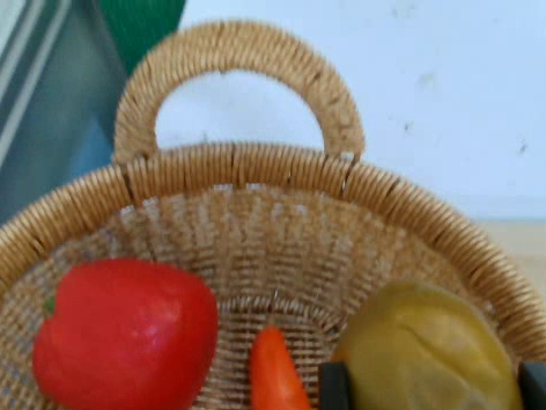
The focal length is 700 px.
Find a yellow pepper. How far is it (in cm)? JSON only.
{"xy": [435, 393], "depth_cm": 16.7}
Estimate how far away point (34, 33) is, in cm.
54.6
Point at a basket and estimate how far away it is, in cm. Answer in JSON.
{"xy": [279, 175], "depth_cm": 31.8}
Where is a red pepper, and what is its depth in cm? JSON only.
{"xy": [123, 341], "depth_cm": 27.8}
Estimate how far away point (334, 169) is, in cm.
30.8
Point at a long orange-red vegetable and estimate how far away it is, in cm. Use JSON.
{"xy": [272, 383], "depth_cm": 30.4}
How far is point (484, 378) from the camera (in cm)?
17.0
